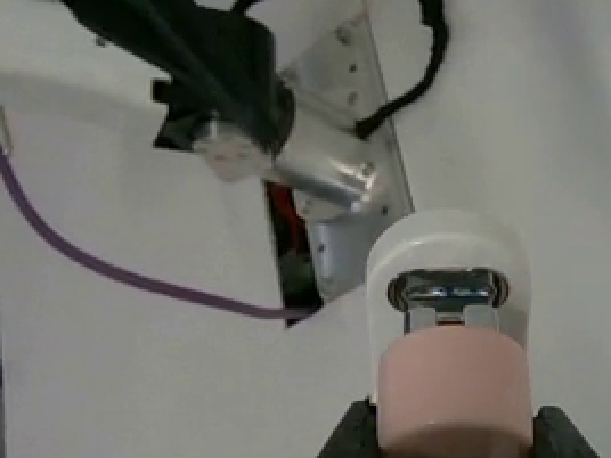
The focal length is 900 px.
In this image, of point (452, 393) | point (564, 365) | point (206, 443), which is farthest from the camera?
point (206, 443)

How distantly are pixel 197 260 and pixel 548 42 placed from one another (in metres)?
0.344

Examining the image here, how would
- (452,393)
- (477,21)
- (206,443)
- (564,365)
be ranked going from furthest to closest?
(206,443)
(477,21)
(564,365)
(452,393)

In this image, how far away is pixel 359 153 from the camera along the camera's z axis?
0.625 metres

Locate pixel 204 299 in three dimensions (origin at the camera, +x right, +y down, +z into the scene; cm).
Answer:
(-7.8, 5.7, 73.7)

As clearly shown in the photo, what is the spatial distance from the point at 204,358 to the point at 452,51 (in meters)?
0.304

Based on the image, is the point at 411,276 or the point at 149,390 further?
the point at 149,390

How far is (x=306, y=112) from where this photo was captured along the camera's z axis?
1.979 ft

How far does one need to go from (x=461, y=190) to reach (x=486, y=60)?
0.292ft

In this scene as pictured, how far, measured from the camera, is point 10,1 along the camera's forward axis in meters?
0.511

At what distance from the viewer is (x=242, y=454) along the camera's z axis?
66.5 centimetres

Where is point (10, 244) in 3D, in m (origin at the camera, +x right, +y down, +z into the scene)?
(-0.295, 0.018, 0.985)

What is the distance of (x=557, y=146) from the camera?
53.4 centimetres

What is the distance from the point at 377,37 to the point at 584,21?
6.84 inches

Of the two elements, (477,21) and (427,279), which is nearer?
(427,279)

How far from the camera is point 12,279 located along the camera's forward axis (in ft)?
3.165

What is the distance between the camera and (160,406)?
0.745m

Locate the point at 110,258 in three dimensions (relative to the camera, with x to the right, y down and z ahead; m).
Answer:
(-0.170, 0.028, 0.849)

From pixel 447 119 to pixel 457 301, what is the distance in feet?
1.580

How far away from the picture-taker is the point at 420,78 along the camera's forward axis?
24.50 inches

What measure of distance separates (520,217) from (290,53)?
272 mm

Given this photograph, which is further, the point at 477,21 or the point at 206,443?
the point at 206,443

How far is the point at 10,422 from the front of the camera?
0.903 m
